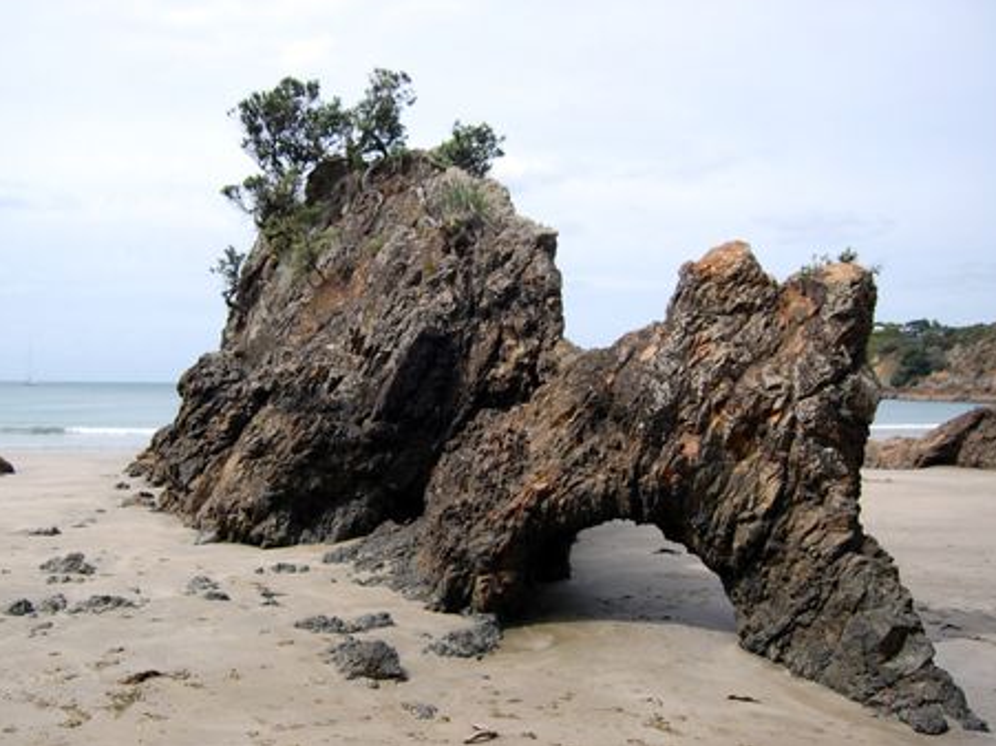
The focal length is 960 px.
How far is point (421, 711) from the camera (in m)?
6.70
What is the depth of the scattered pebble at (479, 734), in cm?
629.3
